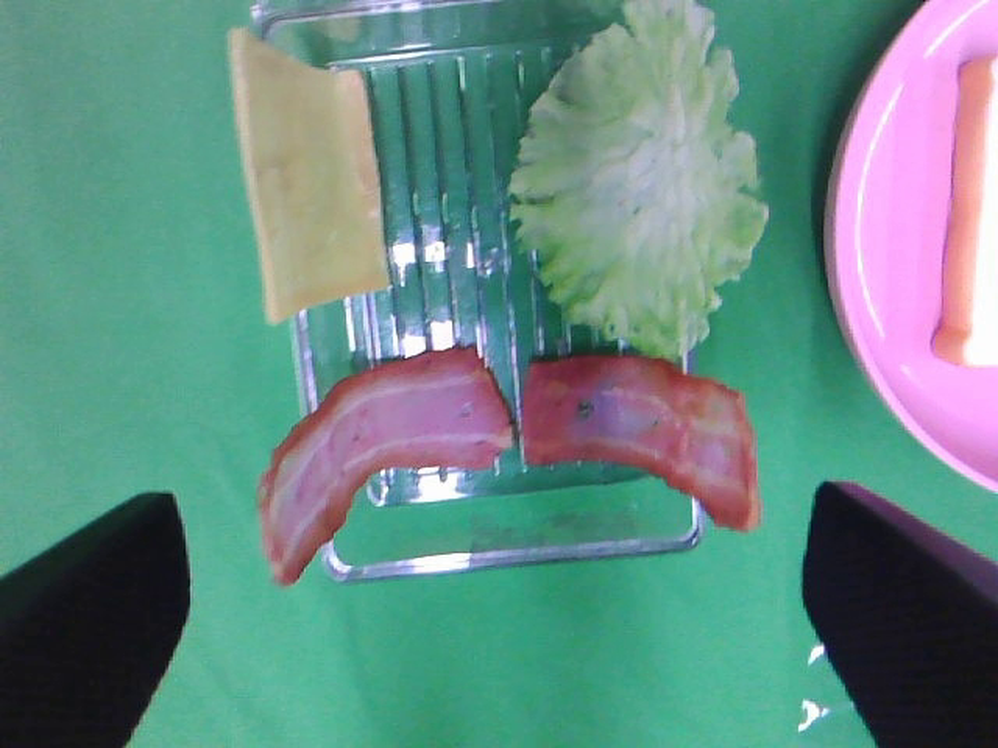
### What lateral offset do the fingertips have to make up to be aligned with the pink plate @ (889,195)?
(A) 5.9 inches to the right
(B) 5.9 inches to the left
(A)

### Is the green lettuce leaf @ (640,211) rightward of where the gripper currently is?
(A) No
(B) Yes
(B)

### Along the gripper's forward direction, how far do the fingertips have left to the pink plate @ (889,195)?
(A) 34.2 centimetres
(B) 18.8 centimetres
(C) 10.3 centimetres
(B)

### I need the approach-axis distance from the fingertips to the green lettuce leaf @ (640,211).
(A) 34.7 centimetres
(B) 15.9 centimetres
(B)

